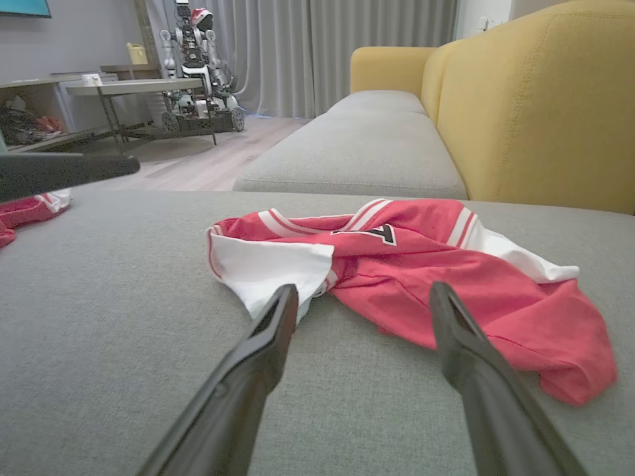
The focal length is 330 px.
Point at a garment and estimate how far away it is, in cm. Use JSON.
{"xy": [370, 256], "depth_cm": 28.6}
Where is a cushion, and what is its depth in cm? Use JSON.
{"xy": [88, 328], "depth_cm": 27.6}
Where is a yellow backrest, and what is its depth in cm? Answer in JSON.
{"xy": [564, 83], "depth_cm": 54.9}
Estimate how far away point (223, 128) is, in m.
2.816
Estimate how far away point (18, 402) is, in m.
0.226
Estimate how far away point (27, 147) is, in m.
1.848
